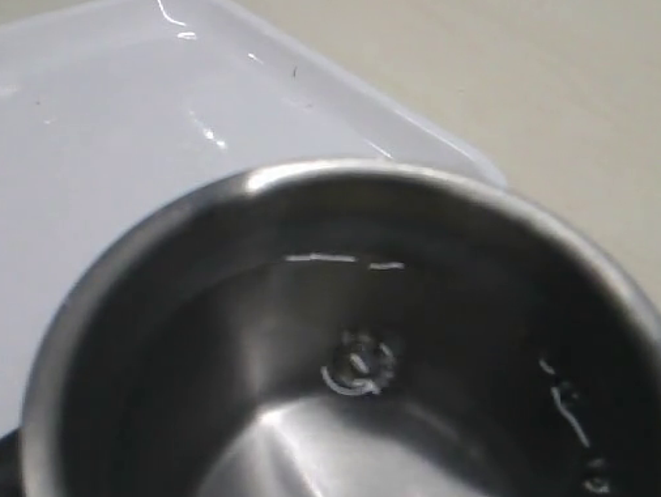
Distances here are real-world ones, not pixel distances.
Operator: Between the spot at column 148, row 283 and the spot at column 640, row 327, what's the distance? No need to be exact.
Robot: Roughly 6cm
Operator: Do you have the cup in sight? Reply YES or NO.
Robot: YES
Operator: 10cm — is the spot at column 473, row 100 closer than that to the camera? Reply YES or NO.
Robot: NO
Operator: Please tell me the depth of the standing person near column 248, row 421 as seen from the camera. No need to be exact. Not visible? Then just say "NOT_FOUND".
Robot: NOT_FOUND
